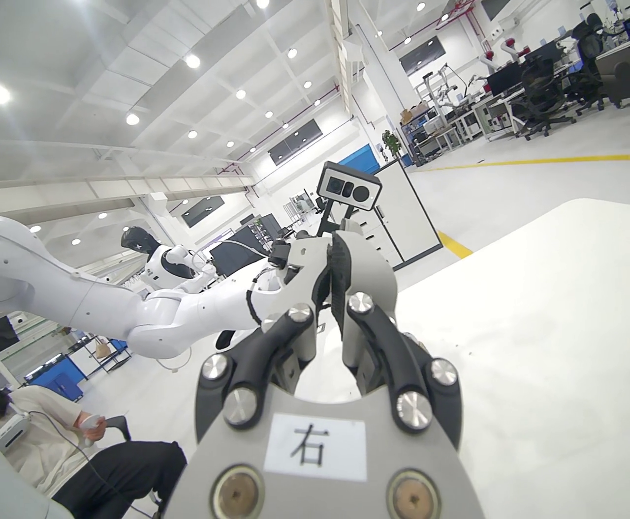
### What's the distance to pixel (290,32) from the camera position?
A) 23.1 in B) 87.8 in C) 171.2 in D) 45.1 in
C

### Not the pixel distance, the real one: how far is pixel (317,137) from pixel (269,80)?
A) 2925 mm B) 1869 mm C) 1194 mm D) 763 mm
B

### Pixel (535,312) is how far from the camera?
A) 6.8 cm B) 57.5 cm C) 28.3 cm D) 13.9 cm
C

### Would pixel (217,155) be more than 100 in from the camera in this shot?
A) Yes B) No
A

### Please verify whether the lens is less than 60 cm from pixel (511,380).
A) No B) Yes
B

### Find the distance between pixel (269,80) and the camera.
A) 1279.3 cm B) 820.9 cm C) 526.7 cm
C

